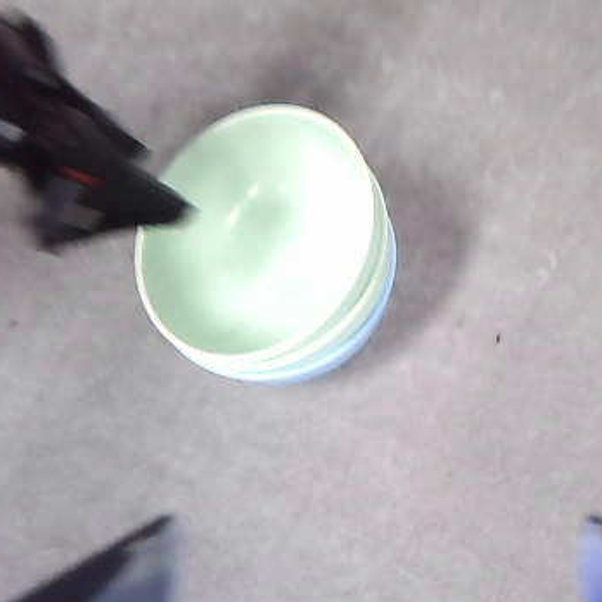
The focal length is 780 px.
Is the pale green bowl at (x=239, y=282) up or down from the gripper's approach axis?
Down.

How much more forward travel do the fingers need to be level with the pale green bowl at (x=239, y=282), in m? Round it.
0.33 m.

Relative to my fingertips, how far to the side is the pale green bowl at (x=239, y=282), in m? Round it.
Left 0.08 m.

